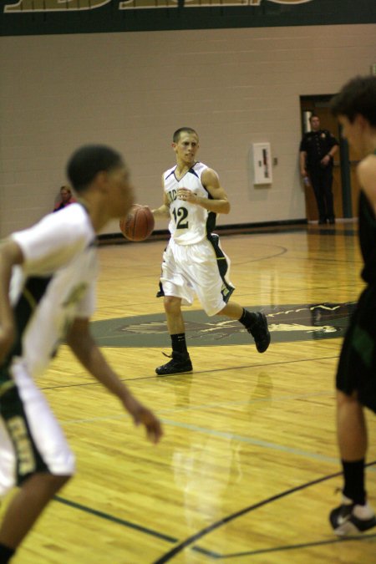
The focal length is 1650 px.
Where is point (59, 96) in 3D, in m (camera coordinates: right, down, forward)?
(-2.42, -3.49, 31.04)

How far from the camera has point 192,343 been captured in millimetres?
13638

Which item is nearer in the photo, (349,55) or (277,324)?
(277,324)

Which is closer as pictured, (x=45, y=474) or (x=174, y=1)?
(x=45, y=474)

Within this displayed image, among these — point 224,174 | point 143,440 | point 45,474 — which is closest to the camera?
point 45,474

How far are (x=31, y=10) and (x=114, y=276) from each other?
9.02m

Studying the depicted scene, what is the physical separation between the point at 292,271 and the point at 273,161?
12.9 m

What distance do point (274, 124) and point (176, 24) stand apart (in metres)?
3.33

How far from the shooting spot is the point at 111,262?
26.1 m

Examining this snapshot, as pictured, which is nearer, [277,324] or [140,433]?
[140,433]

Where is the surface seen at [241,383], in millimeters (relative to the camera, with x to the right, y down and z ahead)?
(352, 676, 10922)

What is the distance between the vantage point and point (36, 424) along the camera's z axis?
468cm

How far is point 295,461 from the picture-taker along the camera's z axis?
773 cm

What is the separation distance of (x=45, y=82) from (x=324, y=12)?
21.9 feet

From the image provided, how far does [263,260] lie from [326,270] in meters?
3.24

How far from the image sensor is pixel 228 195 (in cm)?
3330

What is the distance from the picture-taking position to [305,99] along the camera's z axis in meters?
34.7

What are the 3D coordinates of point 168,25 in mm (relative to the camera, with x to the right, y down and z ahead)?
(-380, -4970, 31931)

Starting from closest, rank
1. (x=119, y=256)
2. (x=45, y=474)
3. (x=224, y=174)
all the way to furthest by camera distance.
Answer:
(x=45, y=474)
(x=119, y=256)
(x=224, y=174)

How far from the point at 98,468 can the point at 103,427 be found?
4.56ft

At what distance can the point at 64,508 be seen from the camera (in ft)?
22.5

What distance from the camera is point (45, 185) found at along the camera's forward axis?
1218 inches

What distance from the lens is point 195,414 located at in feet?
31.5
